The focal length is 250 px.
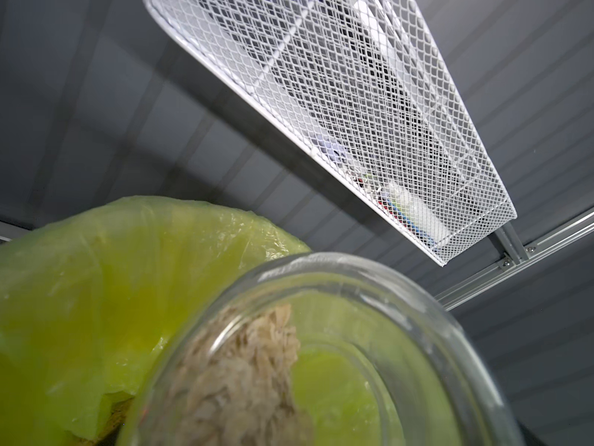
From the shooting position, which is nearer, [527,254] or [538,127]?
[538,127]

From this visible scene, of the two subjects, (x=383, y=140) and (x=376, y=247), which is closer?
(x=383, y=140)

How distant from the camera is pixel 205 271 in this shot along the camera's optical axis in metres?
0.185

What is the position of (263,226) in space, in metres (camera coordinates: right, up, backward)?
(-0.027, -0.003, -0.210)

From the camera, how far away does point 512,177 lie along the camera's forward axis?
0.405 meters

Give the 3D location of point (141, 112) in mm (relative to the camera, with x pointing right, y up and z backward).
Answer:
(-170, 114, -291)

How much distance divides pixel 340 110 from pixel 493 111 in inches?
9.05

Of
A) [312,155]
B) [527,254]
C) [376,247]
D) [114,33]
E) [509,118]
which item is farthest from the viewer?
[527,254]

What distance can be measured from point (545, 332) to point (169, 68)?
2.626ft

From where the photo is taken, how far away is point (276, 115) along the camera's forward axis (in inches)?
6.85

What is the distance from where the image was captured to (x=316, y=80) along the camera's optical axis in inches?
10.29

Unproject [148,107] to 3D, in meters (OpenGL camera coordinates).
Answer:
(-0.161, 0.119, -0.289)

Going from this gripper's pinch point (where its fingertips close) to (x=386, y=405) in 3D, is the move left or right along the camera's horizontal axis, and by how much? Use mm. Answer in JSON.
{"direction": "right", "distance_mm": 18}

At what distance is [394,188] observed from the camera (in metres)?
0.311

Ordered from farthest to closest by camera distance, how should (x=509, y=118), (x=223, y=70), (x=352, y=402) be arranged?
(x=509, y=118) > (x=223, y=70) > (x=352, y=402)

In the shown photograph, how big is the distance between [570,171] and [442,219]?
1.033ft

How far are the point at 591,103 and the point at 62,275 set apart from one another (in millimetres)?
596

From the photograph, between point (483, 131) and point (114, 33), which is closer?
point (114, 33)

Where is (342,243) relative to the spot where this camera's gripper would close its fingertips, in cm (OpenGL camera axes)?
(8.0, 1.3, -38.3)

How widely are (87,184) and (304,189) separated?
283 mm

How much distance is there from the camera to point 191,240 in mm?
171

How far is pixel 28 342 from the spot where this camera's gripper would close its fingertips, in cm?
11.6

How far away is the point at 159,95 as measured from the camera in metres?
0.282

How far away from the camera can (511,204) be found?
0.258 m

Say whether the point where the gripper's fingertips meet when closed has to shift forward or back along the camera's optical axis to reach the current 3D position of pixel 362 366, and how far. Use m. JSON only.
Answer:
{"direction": "back", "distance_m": 0.018}

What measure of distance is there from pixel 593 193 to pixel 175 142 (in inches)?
30.00

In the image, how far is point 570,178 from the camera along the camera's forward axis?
0.424 m
